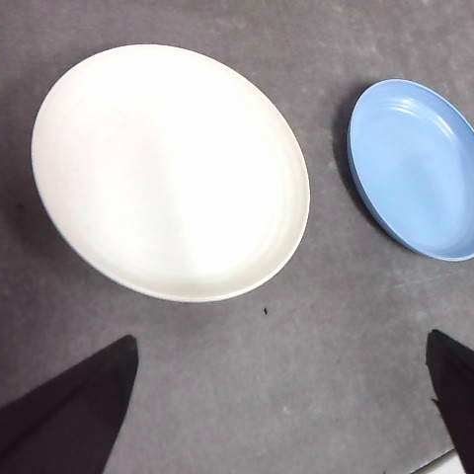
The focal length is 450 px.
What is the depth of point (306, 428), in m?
0.335
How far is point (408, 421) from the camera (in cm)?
38.0
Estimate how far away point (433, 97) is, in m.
0.506
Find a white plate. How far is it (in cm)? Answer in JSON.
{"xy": [170, 170], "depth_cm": 34.5}
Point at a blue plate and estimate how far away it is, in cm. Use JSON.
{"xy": [422, 170], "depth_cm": 48.3}
